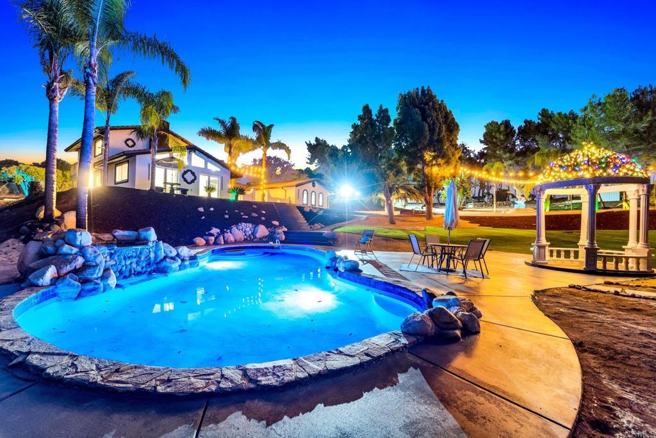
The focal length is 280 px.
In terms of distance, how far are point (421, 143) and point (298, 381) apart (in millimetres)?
24067

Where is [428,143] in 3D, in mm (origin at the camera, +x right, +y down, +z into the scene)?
(8663, -6559, 23828)

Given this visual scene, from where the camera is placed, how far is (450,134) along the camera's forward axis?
81.9 feet

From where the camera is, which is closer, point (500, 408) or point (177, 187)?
point (500, 408)

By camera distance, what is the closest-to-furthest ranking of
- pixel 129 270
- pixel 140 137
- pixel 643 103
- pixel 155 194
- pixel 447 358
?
pixel 447 358 → pixel 129 270 → pixel 155 194 → pixel 140 137 → pixel 643 103

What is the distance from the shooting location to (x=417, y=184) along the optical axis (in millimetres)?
25531

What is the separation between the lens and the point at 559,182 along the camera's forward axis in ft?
28.1

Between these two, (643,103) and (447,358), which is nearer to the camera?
(447,358)

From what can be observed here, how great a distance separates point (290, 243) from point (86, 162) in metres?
9.66

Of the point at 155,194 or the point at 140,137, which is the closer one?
the point at 155,194

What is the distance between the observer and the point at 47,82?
10039mm

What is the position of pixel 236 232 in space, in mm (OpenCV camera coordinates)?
(-5136, 775, 15516)

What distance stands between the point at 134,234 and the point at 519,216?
2549cm

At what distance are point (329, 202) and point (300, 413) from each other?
3505 centimetres

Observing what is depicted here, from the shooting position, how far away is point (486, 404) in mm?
2180

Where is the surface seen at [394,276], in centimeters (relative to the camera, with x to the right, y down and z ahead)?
(173, 148, 713)

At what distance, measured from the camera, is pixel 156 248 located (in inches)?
364

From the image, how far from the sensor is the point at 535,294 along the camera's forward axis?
5488 millimetres

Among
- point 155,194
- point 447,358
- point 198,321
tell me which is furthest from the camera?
point 155,194

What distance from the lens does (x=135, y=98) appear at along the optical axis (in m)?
17.9

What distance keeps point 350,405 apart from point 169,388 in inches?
57.7

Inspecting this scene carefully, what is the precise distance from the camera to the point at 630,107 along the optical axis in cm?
2278

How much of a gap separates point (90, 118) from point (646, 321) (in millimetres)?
14697
